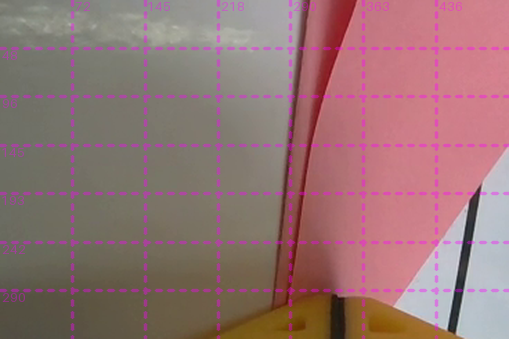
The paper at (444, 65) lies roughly 50 millimeters from the fingertips.
